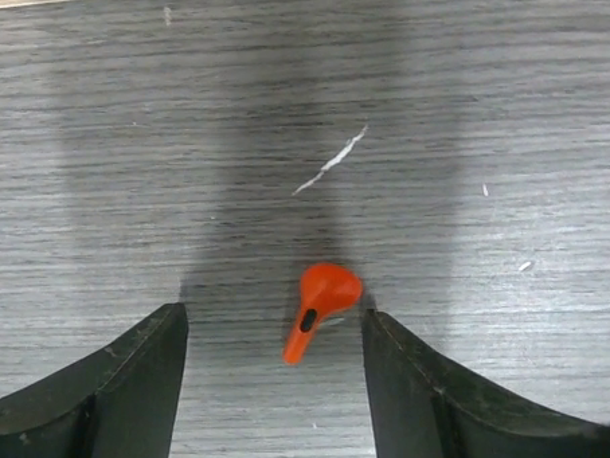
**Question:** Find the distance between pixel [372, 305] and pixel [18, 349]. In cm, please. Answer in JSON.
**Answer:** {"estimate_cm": 10.8}

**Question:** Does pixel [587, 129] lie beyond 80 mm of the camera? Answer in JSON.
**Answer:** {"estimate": true}

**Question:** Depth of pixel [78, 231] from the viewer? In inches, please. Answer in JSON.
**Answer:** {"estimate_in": 5.8}

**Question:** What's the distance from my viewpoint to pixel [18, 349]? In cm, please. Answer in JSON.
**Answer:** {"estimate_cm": 15.5}

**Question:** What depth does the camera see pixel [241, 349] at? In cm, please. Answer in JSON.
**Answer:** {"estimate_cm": 15.4}

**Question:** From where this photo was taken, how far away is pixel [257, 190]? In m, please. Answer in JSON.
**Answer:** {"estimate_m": 0.143}

